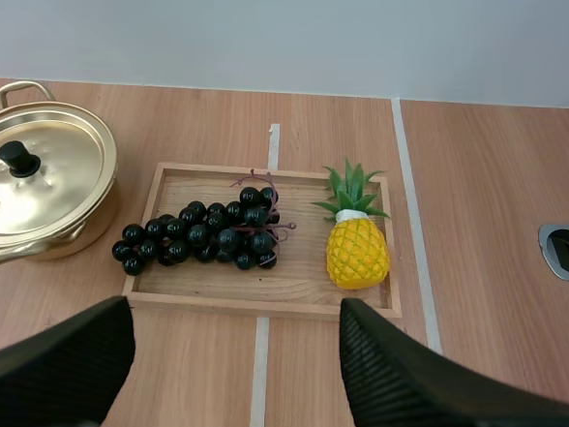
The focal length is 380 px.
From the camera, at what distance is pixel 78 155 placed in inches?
14.46

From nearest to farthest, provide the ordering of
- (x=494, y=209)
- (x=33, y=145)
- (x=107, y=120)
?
1. (x=33, y=145)
2. (x=494, y=209)
3. (x=107, y=120)

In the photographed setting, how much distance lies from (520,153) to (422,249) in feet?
0.669

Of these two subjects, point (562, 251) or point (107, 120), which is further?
point (107, 120)

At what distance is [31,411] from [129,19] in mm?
467

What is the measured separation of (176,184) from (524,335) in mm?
393

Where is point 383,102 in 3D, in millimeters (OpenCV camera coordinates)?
(136, -153, 518)

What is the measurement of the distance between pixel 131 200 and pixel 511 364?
0.426 meters

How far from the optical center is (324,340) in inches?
14.12

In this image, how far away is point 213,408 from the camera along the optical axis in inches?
12.86

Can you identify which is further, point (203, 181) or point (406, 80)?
point (406, 80)

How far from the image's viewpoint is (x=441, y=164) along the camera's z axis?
0.468 meters

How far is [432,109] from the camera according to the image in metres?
0.514

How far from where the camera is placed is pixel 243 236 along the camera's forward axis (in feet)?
1.219

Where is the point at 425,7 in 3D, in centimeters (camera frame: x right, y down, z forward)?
(15.3, -22.4, 40.7)

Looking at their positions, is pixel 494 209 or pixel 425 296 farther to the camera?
pixel 494 209

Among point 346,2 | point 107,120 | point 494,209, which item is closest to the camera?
point 346,2

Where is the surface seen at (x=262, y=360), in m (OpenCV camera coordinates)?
(-0.020, 0.136, 0.348)

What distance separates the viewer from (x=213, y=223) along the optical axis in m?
0.359

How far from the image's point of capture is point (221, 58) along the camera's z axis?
476mm

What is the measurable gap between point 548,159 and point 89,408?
557mm

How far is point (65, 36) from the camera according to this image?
455 mm

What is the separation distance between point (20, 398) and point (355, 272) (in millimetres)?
287
